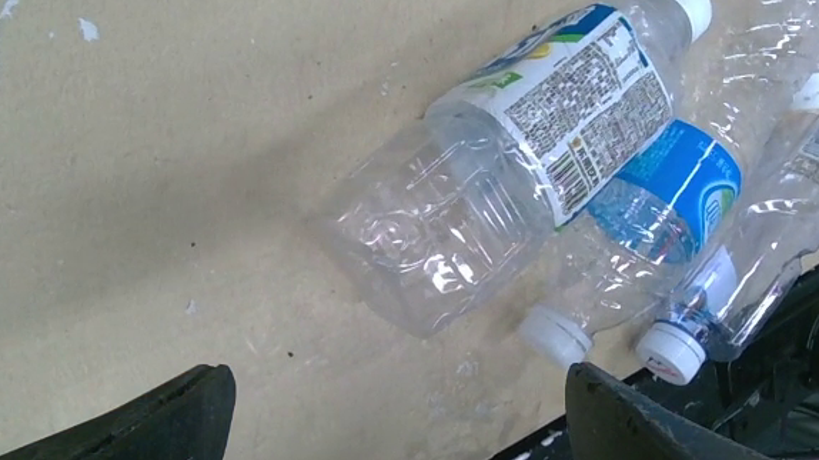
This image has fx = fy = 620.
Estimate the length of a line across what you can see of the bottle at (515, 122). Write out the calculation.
Real span ≈ 6.5 cm
Edges: (475, 74), (583, 203)
Span in pixels = √((583 − 475)² + (203 − 74)²) = 168 px
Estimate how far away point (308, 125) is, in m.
0.242
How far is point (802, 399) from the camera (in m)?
0.426
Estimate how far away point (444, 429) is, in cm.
30.0
